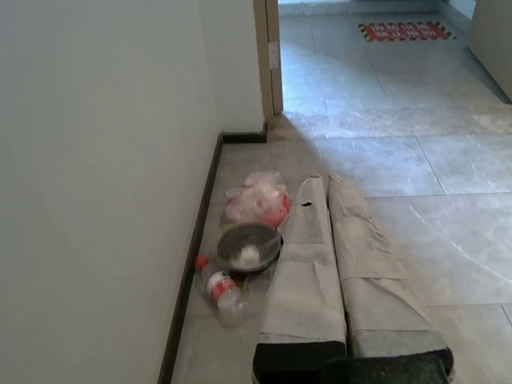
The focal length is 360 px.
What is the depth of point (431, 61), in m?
2.052
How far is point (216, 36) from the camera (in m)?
1.188
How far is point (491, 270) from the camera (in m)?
0.936
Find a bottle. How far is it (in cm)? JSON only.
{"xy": [223, 288], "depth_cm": 85.0}
